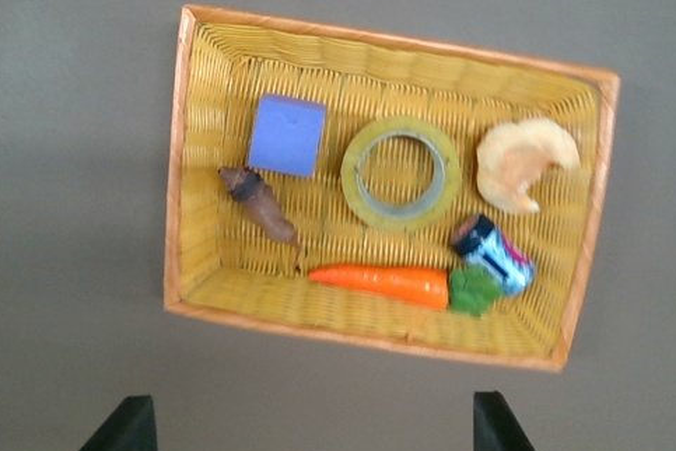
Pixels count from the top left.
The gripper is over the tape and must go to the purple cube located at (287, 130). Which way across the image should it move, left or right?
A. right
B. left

B

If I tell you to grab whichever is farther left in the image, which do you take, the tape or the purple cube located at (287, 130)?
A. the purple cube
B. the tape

A

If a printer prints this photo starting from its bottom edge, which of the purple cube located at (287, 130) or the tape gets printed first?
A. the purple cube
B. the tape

B

